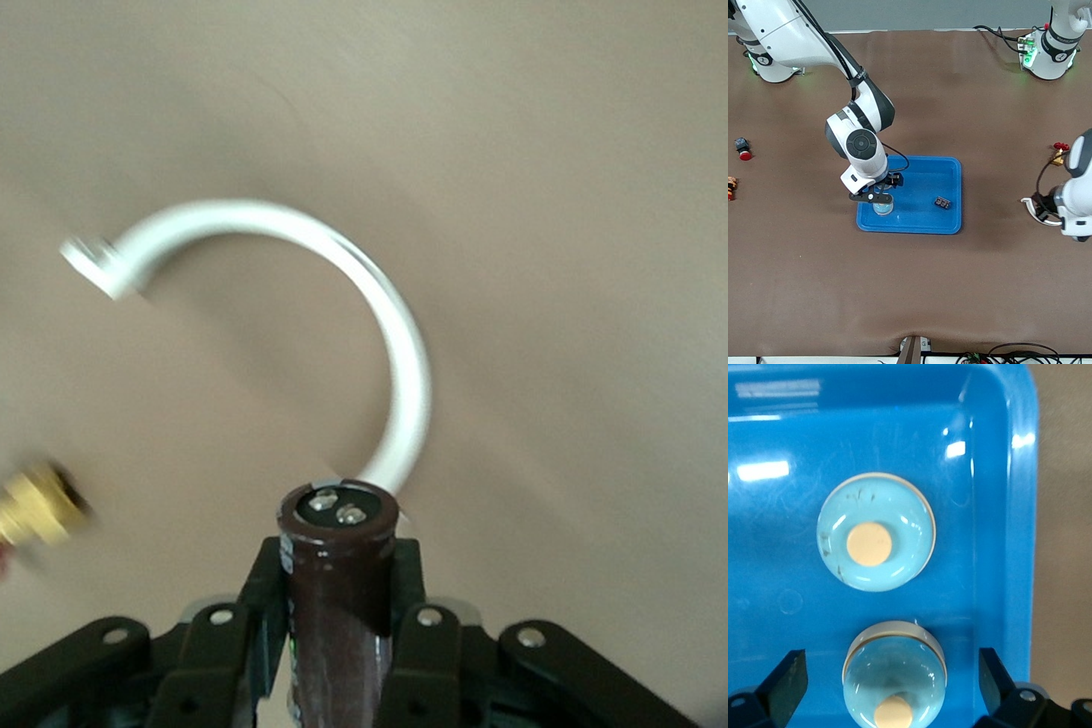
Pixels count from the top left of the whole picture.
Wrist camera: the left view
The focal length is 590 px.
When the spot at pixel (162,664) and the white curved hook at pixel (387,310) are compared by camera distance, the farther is the white curved hook at pixel (387,310).
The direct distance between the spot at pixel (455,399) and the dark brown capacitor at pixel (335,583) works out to 0.153 m.
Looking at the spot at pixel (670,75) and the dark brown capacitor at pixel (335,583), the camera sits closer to the dark brown capacitor at pixel (335,583).
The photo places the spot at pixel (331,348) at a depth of 0.278 m.
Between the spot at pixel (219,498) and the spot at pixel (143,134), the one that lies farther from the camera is the spot at pixel (219,498).
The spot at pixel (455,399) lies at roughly 0.273 m from the camera.
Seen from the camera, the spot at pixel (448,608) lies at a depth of 0.120 m.
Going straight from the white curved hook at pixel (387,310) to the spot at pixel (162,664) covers 0.164 m.
